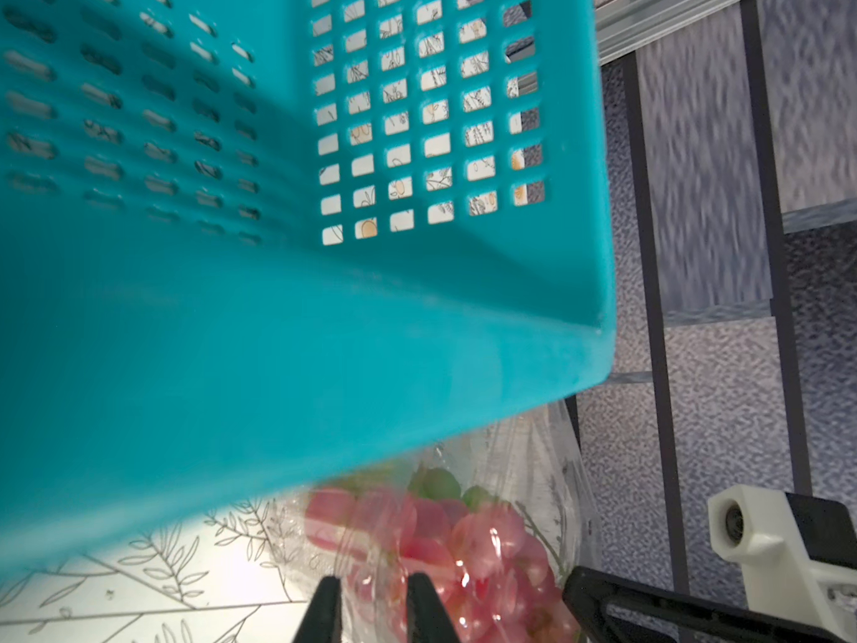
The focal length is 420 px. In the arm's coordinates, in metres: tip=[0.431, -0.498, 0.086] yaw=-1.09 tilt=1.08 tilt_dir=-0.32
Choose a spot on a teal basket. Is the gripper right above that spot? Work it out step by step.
Teal basket: at (236, 157)
Where the gripper would land: (214, 548)
Gap right in the picture: about -0.006 m (measured parallel to the ground, though from here the point appears right of the landing spot)
Gap up in the picture: about 0.120 m
Picture right, in the arm's axes = (cos(yaw), sin(yaw)) = (cos(-1.09), sin(-1.09)) = (0.462, -0.887)
Picture up, in the arm's axes = (-sin(yaw), cos(yaw)) = (0.887, 0.462)
Move = gap right * picture right + gap up * picture up = -0.006 * (0.462, -0.887) + 0.120 * (0.887, 0.462) = (0.104, 0.061) m
Goal = tip + move = (0.431, -0.498) + (0.104, 0.061) = (0.535, -0.437) m
Distance to move = sqrt(0.104^2 + 0.061^2) = 0.121 m
Lined up (within 0.02 m)? 0.121 >= 0.02, so no
